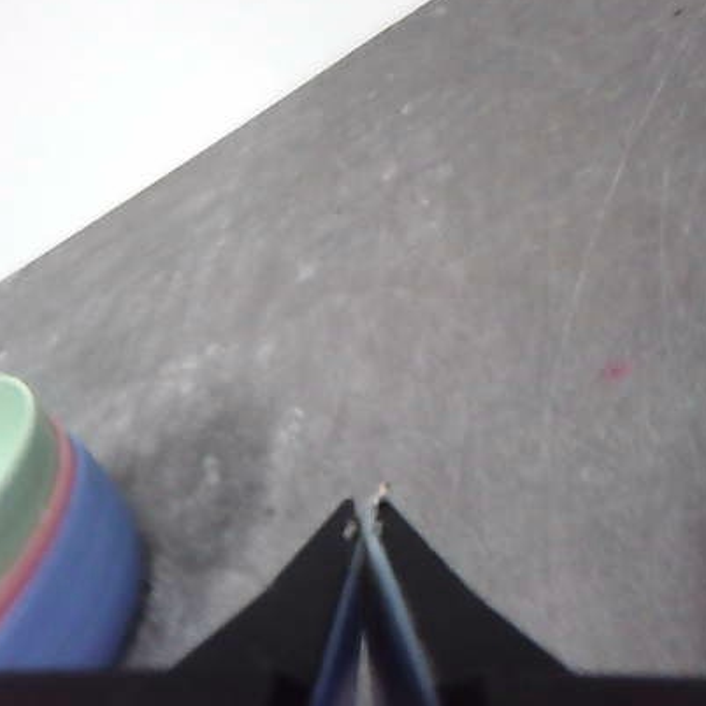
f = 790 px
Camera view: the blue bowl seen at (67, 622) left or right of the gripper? Left.
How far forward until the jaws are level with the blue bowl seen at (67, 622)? 12.1 cm.
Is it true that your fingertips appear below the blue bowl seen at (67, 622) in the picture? No.
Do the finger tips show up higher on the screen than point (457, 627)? Yes.
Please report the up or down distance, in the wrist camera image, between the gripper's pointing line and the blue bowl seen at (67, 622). Down 11.9 cm.
